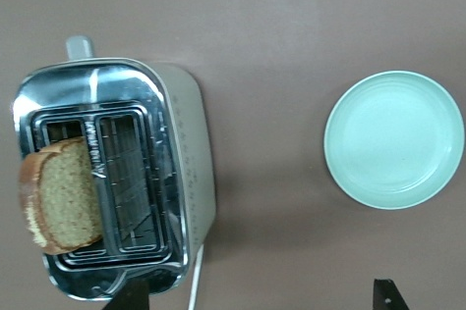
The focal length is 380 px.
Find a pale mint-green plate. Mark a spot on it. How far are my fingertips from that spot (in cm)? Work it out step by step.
Where the fingertips would meet: at (262, 287), depth ≈ 16.4 cm
Pale mint-green plate: at (393, 140), depth ≈ 55.5 cm
Ahead = object depth − fingertip depth = 55.5 − 16.4 = 39.1 cm
Right of the fingertips ≈ 16.7 cm
Down from the fingertips ≈ -6.6 cm
Total distance = √(ahead² + right² + down²) = √(39.1² + 16.7² + (-6.6)²) = 43.0 cm
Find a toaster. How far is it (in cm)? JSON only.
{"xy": [180, 169], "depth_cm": 38.7}
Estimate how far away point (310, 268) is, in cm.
58.9
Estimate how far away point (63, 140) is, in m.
0.377
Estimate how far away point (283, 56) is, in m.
0.537
